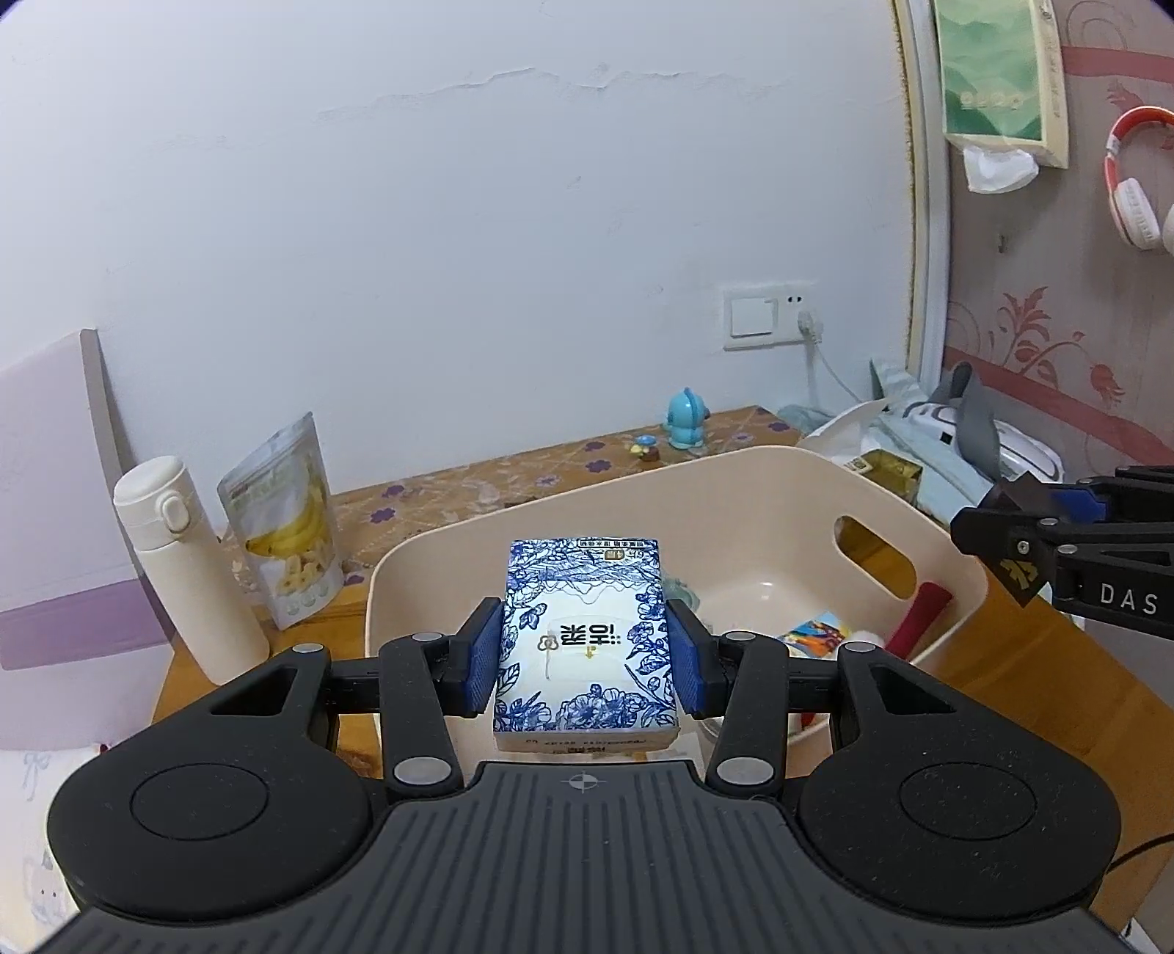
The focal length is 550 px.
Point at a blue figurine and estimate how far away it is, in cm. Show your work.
Position in the image: (687, 415)
Endpoints: (680, 449), (692, 392)
Size in the image = sqrt((692 - 680)**2 + (449 - 392)**2) = 58 px
Physical size ~ 7.2 cm
Depth = focal length * physical size / size in the image = 550 * 7.2 / 58 = 68.3 cm
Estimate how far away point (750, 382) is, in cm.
75.4
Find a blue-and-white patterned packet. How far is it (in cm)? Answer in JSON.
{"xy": [585, 680], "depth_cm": 12.5}
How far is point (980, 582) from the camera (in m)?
0.22
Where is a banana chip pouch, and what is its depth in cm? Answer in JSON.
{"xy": [275, 494], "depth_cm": 39.0}
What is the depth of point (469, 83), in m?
0.48
